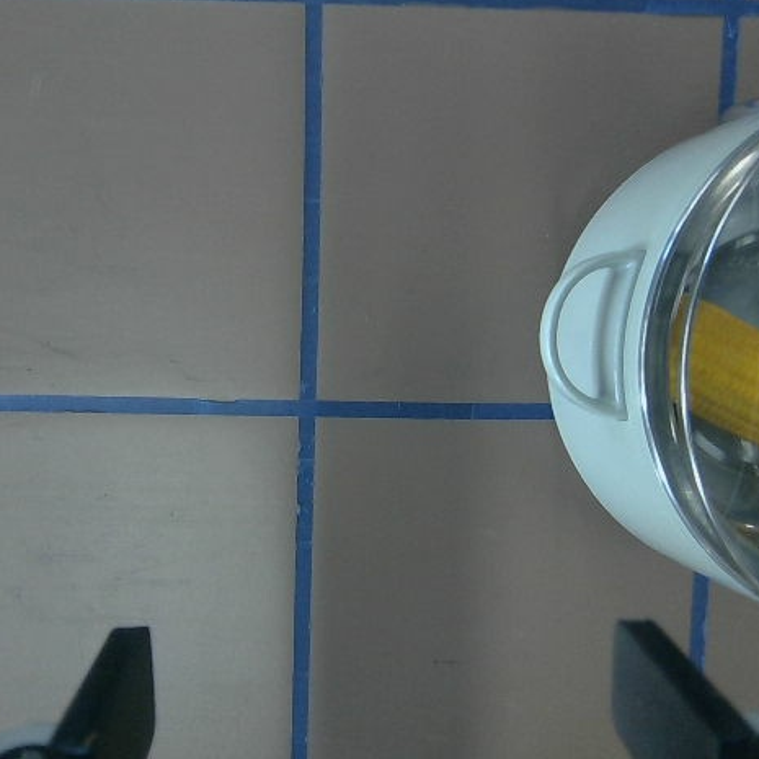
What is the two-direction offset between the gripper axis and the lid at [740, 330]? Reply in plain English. The in-plane displacement from the gripper axis to the lid at [740, 330] amounts to 8 inches to the right and 2 inches up.
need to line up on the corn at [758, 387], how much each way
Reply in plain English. The gripper is lined up with the corn at [758, 387] once it moves 8 inches to the right and 1 inch up.
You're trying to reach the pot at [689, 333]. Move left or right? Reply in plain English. To center on the pot at [689, 333], the arm must translate right.
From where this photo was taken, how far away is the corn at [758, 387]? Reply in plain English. The z-distance from the camera to the corn at [758, 387] is 15 inches.
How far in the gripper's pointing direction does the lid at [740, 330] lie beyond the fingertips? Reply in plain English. The forward distance from the fingertips along the gripper's axis to the lid at [740, 330] is 9 inches.
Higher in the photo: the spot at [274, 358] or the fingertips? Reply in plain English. In the photo, the spot at [274, 358] appears higher than the fingertips.
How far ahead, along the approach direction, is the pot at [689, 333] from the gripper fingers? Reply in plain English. Counting only the direction the gripper points, the pot at [689, 333] is ahead of the jaw tips by 6 inches.
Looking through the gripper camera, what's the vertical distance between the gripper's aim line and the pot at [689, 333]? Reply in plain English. Aligning the fingers with the pot at [689, 333], as seen in the wrist camera, takes a vertical move of 2 inches up.
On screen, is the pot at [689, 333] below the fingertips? No.
